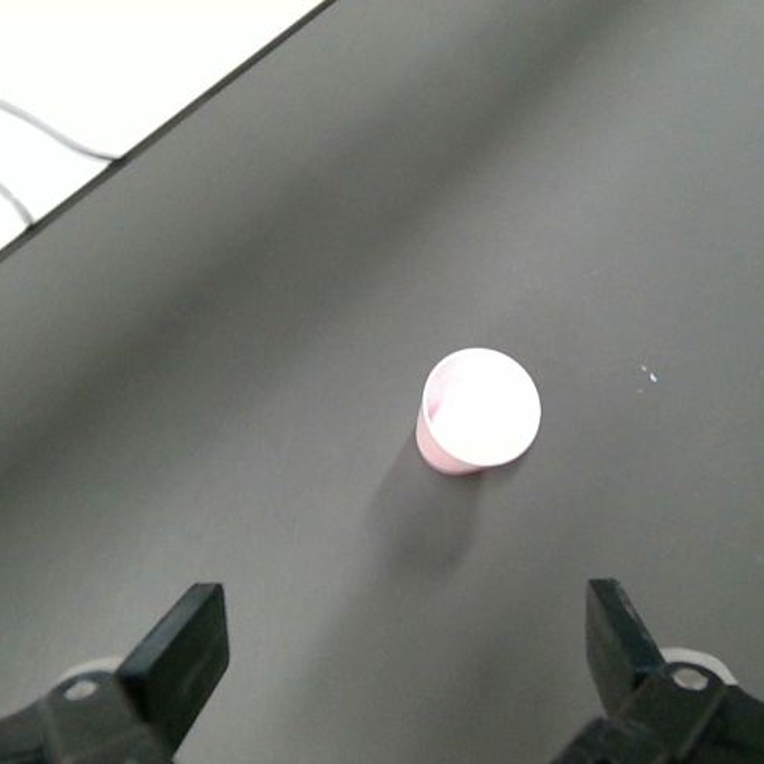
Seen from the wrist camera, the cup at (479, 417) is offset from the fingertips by 3.2 cm to the right.
